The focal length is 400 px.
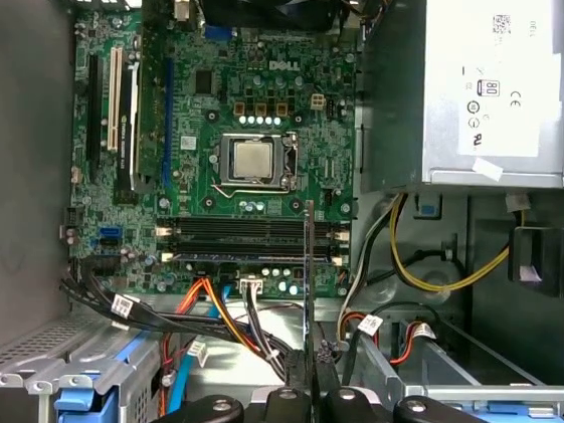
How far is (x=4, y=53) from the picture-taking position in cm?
26.3

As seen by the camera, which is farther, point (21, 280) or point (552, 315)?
point (21, 280)

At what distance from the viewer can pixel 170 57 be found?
1.122 ft

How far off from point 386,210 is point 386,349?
0.411 feet

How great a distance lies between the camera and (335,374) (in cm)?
13.2

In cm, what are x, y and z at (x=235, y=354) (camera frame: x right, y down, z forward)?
(-4.2, 13.1, 36.6)

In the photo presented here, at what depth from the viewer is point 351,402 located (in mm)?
106

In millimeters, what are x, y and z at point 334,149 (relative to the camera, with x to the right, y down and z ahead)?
(46, -55, 350)

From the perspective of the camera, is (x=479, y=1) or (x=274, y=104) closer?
(x=479, y=1)

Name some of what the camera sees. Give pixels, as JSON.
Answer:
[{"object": "ram", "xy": [311, 267]}]

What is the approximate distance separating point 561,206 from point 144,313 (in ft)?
0.89

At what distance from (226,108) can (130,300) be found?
0.585 feet

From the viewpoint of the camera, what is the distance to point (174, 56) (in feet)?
1.13

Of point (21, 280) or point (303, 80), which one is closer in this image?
point (21, 280)

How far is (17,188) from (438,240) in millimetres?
343

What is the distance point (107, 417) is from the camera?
21.1cm

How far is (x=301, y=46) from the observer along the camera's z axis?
1.144 ft

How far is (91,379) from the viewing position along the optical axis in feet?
0.68
